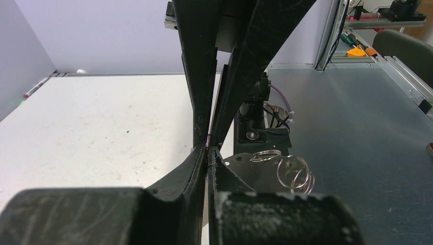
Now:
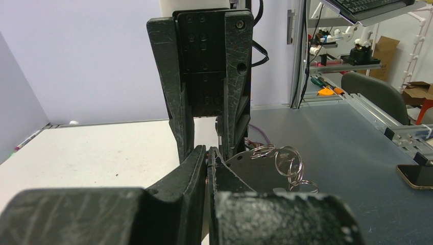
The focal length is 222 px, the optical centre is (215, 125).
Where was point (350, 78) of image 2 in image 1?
[386, 37]
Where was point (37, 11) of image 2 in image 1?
out of view
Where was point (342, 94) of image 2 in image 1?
[375, 56]
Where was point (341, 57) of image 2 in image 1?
[379, 11]
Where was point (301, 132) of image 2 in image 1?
[324, 98]
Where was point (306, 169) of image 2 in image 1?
[326, 141]
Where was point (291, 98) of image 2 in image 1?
[317, 58]
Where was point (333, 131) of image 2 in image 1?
[360, 99]
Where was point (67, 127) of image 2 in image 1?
[74, 77]
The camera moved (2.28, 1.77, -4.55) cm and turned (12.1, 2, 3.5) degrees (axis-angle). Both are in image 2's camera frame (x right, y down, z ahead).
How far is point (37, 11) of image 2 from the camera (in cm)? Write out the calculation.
In image 1: out of view, so can't triangulate
Depth ≈ 73.7 cm
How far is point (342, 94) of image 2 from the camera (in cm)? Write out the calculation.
In image 1: (375, 56)
Lens distortion: small
Without the rotation = (375, 56) rotated by (-12.1, -2, -3.5) degrees = (354, 97)
Disparity in x = 354 - 342 = 12 px
Pixels from centre = 354 - 215 = 139 px
Depth = (focal length · move right - pixels from centre · move ahead) / disparity = (222 · 2.28 - 139 · (-4.55)) / 12 = (506.16 - (-632.45)) / 12 = 1138.61 / 12 = 94.9 cm
